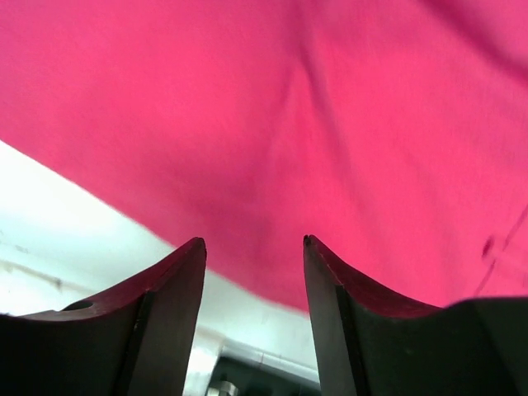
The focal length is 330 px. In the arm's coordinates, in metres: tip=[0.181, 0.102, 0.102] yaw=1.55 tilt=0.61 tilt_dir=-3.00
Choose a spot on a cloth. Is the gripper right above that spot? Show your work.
Cloth: pixel (250, 125)
Spot straight below the gripper: (269, 201)
Offset right in the image ≈ -0.012 m
Offset up in the image ≈ 0.050 m
Image right, in the arm's axes = (cos(yaw), sin(yaw)) = (cos(1.55), sin(1.55)) = (0.021, 1.000)
Image up, in the arm's axes = (-sin(yaw), cos(yaw)) = (-1.000, 0.021)
Move = offset right × image right + offset up × image up = -0.012 × (0.021, 1.000) + 0.050 × (-1.000, 0.021) = (-0.050, -0.011) m
Goal = tip + move = (0.181, 0.102) + (-0.050, -0.011) = (0.131, 0.091) m
Length of the move = √((-0.050)² + (-0.011)²) = 0.051 m
Lined up (within 0.02 m)? 0.051 ≥ 0.02, so no
